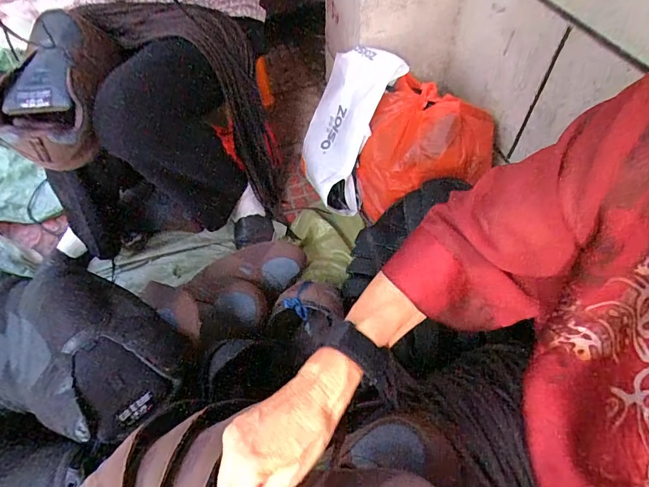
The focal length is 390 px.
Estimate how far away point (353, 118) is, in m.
0.860
